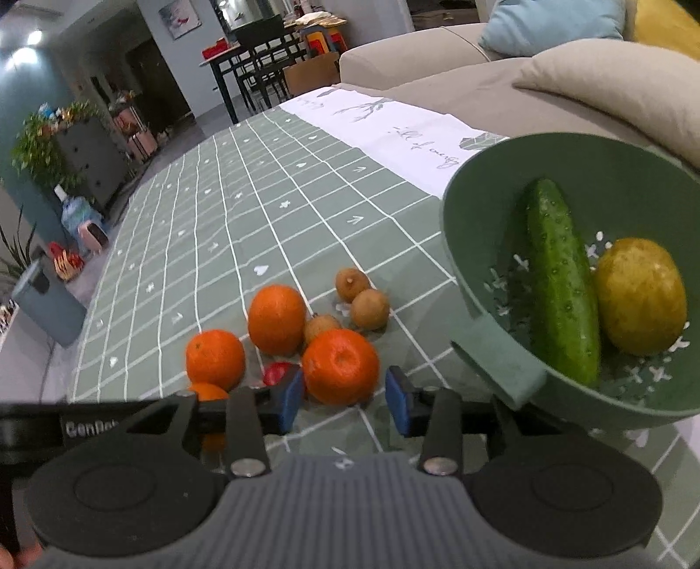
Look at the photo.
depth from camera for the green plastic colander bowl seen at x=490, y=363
9.3 cm, roughly.

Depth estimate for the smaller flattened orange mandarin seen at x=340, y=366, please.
Roughly 16.9 cm from the viewpoint.

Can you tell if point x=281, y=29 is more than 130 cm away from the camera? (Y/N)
Y

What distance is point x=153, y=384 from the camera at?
It's roughly 24.6 cm from the lens.

